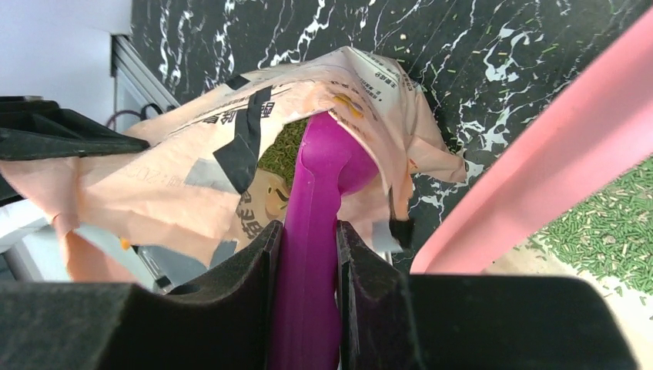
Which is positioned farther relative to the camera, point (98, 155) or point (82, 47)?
point (82, 47)

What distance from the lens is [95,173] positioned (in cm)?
19.5

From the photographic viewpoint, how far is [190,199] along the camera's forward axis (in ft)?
0.537

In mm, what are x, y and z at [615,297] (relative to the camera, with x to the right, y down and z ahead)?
(224, 84, 257)

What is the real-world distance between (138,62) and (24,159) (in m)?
0.515

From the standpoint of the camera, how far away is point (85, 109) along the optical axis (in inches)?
28.40

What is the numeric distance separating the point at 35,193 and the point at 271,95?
0.134m

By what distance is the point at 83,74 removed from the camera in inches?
26.35

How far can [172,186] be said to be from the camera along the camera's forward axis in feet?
0.561

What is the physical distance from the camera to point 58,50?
605 mm

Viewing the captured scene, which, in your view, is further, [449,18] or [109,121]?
[109,121]

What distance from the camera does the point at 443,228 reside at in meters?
0.245

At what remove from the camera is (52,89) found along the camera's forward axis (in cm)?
64.6

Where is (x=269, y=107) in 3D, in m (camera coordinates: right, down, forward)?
(-0.032, -0.045, 0.185)

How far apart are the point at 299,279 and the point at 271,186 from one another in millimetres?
193

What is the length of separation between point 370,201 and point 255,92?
0.104m

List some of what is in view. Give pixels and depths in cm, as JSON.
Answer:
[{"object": "purple scoop", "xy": [319, 200], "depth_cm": 13.9}]

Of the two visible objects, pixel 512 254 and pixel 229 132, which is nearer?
pixel 229 132
